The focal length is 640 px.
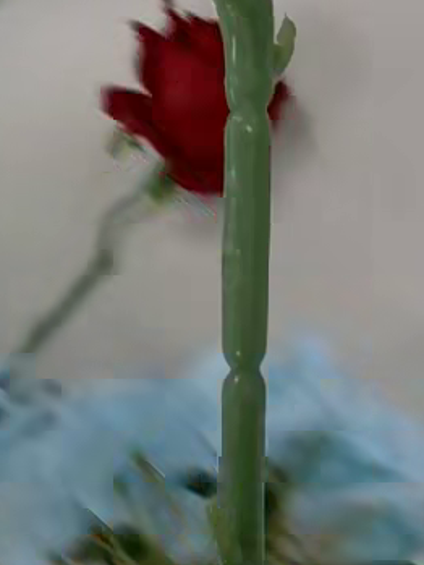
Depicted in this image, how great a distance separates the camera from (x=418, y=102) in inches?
11.65

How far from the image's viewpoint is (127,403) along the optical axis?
226 mm

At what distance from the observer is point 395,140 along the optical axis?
297 millimetres

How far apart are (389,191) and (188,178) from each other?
0.322 feet

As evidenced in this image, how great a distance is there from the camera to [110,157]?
1.268 feet

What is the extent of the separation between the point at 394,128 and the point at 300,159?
4.8 centimetres

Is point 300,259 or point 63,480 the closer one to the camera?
point 63,480

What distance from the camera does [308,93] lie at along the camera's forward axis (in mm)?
328

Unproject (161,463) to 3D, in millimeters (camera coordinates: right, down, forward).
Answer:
(-18, 63, 223)

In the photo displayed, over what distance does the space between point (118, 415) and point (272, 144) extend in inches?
6.75

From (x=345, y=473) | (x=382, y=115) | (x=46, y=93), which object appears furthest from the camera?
(x=46, y=93)

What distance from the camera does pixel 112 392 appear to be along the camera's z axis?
23.1 cm

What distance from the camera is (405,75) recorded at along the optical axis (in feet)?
0.99

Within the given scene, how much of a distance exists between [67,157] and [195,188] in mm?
123

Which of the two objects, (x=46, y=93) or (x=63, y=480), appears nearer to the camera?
(x=63, y=480)

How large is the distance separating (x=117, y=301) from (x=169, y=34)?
5.67 inches

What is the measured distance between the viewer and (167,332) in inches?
13.21

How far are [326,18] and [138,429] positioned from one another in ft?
0.78

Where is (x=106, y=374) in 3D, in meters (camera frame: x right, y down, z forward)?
(-0.057, 0.050, 0.349)

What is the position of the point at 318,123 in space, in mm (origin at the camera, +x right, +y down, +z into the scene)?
(54, -80, 320)

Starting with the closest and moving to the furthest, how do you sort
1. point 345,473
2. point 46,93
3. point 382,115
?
point 345,473 < point 382,115 < point 46,93

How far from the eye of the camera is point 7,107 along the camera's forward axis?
1.476 feet

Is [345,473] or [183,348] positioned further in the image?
[183,348]
